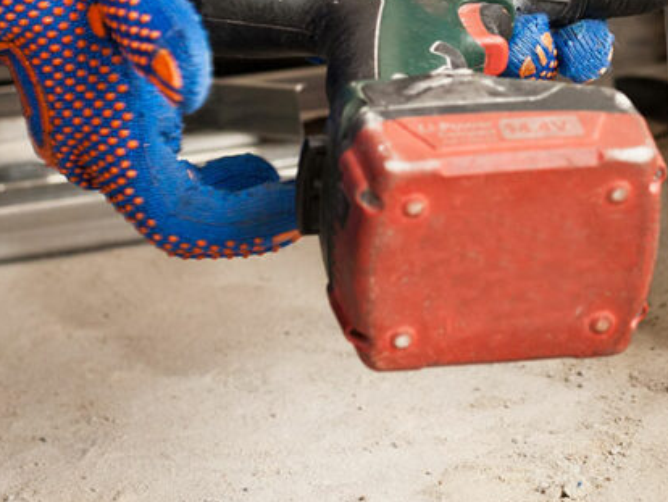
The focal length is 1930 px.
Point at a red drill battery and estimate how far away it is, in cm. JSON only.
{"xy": [488, 220], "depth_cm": 66.1}
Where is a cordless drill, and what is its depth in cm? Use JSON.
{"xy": [439, 120], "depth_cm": 67.1}
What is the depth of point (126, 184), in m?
0.745
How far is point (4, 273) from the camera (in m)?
1.222
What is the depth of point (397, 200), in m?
0.652
